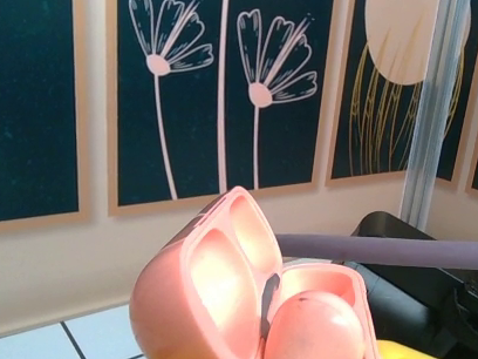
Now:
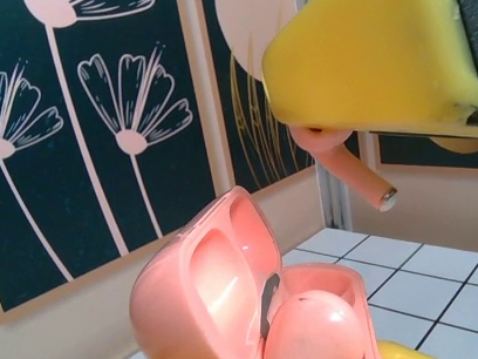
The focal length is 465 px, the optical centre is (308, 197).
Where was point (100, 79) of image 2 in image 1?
[253, 31]
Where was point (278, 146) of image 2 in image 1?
[379, 141]
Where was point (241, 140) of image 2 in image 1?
[350, 125]
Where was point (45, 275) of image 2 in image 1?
[157, 186]
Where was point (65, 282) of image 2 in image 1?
[169, 198]
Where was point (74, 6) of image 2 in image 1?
out of view
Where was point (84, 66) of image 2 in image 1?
[244, 16]
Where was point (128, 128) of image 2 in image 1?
[261, 82]
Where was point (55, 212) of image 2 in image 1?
[182, 135]
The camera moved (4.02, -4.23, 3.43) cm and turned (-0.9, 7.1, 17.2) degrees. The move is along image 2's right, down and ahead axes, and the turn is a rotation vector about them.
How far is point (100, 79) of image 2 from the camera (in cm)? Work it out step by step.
Match in image 1: (253, 31)
Lens distortion: small
Corrected for the turn = (253, 31) rotated by (0.9, -7.1, -17.2) degrees = (144, 51)
Disparity in x = 144 - 100 = 44 px
Pixels from centre = 144 - 308 = -164 px
Depth = (focal length * move right - pixels from centre * move ahead) / disparity = (465 * 4.02 - (-164) * 3.43) / 44 = (1869.3 - (-562.52)) / 44 = 2431.82 / 44 = 55.3 cm
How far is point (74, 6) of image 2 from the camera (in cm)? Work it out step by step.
Match in image 1: out of view, so can't triangulate
Depth ≈ 51.0 cm
